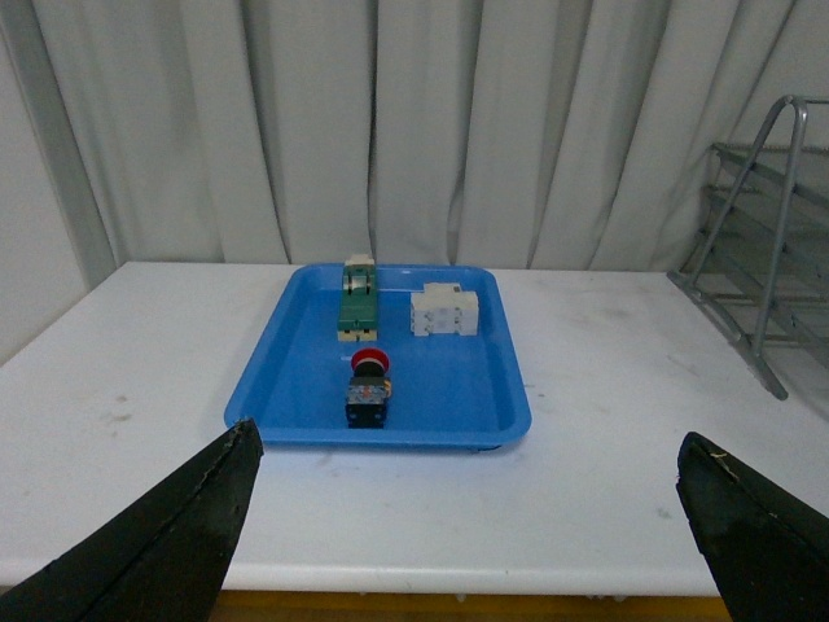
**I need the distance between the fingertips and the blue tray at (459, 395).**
41.8 cm

